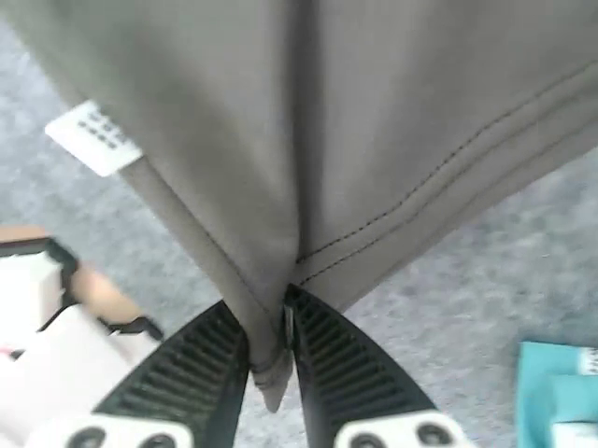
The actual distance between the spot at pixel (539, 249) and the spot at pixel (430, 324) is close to 0.05 m.
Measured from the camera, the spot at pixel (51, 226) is 0.17 m away.
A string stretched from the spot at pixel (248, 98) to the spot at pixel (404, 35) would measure 0.04 m.
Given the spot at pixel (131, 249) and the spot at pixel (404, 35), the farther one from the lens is the spot at pixel (131, 249).
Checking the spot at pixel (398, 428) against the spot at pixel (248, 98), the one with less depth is the spot at pixel (398, 428).
